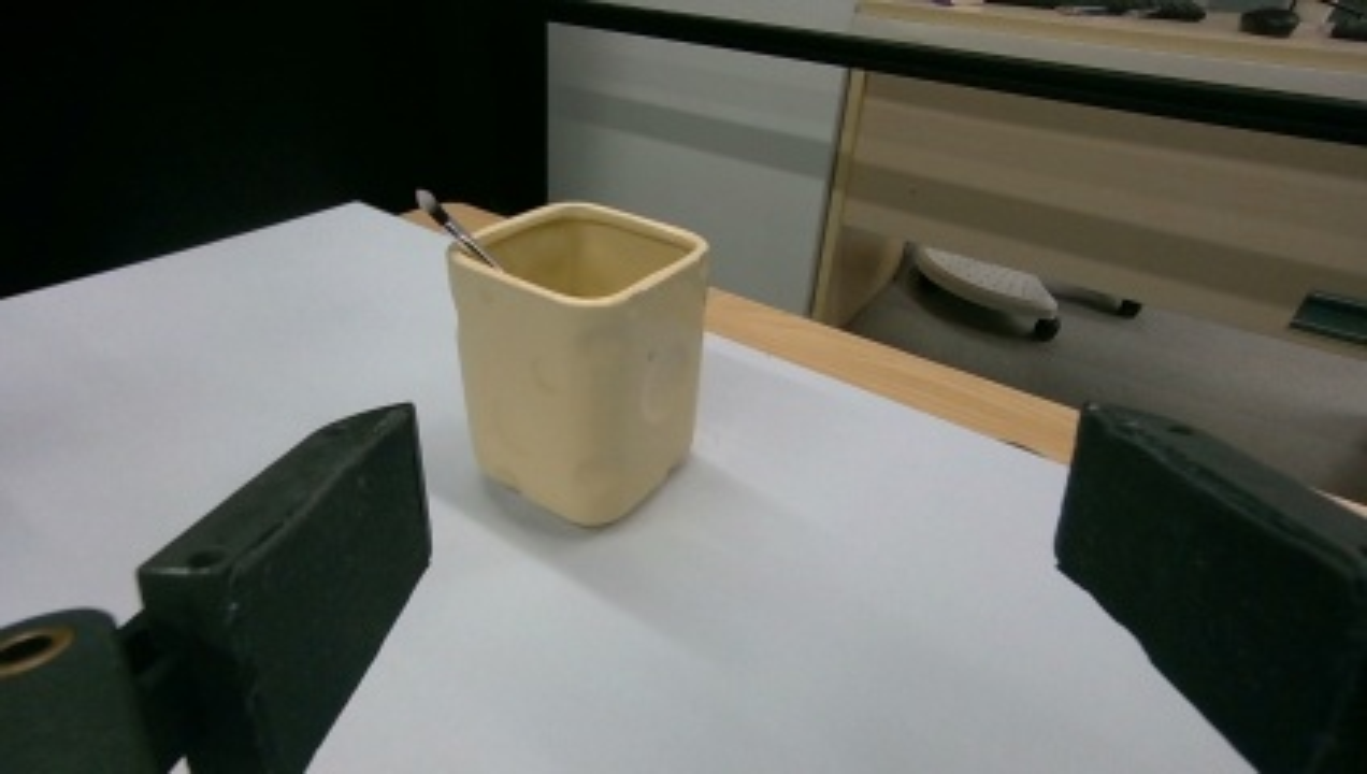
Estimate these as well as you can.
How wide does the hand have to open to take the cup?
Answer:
3.8 inches
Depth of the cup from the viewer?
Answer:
9.5 inches
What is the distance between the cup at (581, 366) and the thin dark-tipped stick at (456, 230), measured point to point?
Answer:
2.9 inches
